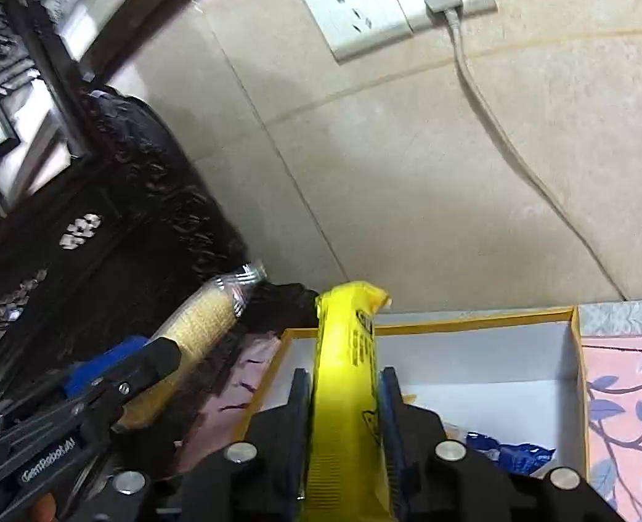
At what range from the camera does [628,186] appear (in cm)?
29.2

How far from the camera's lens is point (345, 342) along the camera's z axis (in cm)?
13.0

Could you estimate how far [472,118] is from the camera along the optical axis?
33.6 centimetres

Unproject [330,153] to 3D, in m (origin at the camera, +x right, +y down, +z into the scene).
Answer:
(0.010, -0.127, 0.435)

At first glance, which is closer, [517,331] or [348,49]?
[517,331]

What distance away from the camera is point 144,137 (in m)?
0.42

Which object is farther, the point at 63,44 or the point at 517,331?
the point at 63,44

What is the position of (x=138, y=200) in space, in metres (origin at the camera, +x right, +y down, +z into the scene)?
(-0.265, -0.090, 0.502)

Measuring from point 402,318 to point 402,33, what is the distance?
0.39 m

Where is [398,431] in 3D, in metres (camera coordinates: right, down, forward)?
(0.019, 0.042, 0.085)

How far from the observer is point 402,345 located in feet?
1.26

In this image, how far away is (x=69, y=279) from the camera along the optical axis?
418mm

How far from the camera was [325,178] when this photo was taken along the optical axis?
462 millimetres

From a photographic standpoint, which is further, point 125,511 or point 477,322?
point 477,322

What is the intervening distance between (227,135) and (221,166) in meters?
0.05

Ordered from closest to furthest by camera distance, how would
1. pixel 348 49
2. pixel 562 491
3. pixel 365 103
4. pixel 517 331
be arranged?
pixel 562 491 → pixel 517 331 → pixel 348 49 → pixel 365 103

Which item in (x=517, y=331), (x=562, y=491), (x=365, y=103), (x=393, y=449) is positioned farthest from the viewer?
(x=365, y=103)

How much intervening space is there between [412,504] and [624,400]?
1.239ft

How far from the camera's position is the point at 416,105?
1.158ft

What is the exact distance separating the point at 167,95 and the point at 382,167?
32.0cm

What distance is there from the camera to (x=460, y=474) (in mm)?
65

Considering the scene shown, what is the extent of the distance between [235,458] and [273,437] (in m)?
0.01

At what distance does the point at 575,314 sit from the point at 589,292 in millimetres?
175
